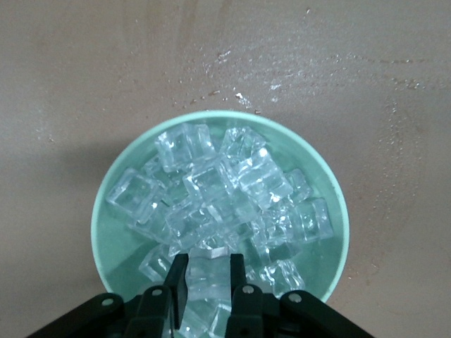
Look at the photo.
width (the ice near (262, 179)) (centimeters) = 2.3
direct distance the ice near (262, 179)–the green bowl near (120, 249) (centimeters) = 8.9
